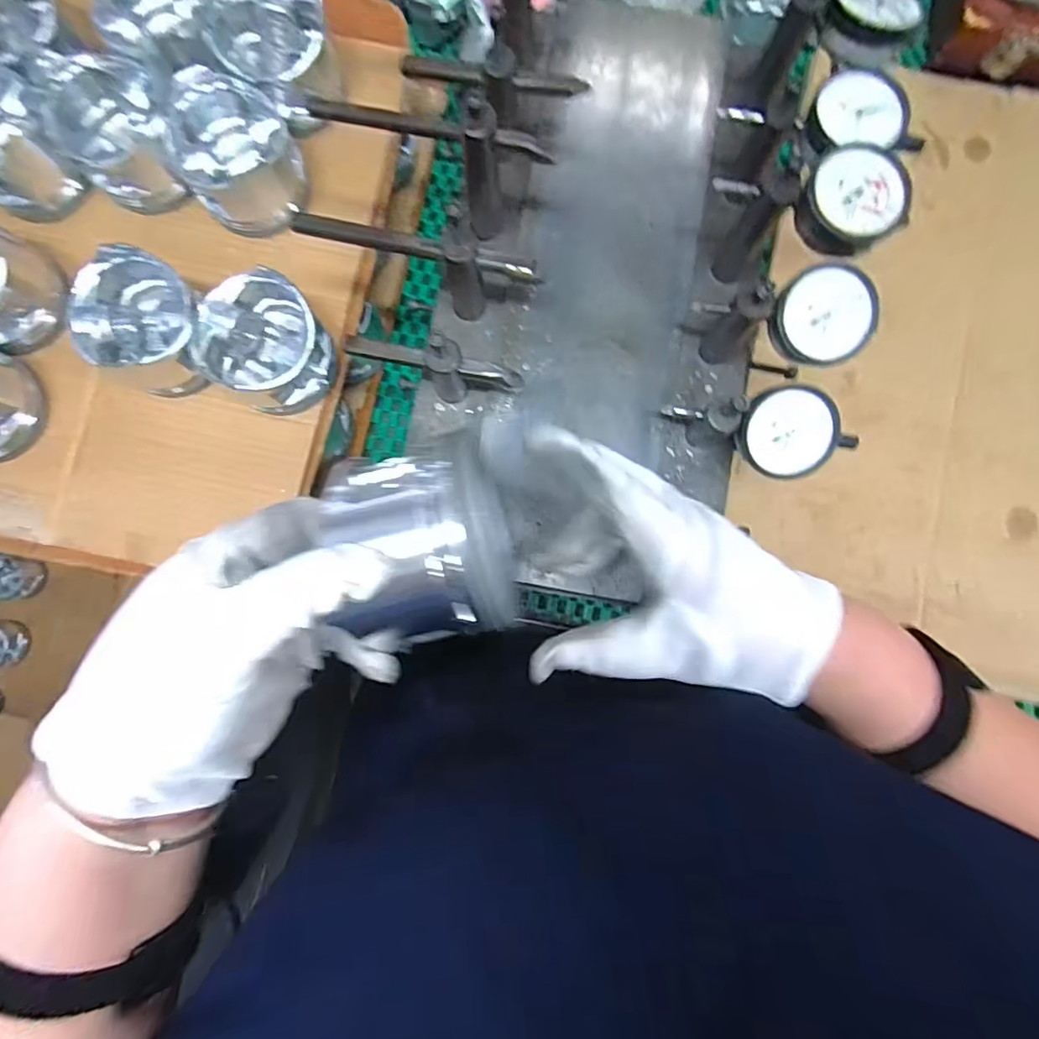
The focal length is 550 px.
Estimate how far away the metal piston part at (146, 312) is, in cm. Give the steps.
Edges: (137, 248), (138, 387)
Actual span ~ 10.5 cm
Apparent span = sqrt((138 - 137)**2 + (387 - 248)**2) = 139 px
Depth = focal length * actual span / apparent span = 550 * 10.5 / 139 = 41.5 cm
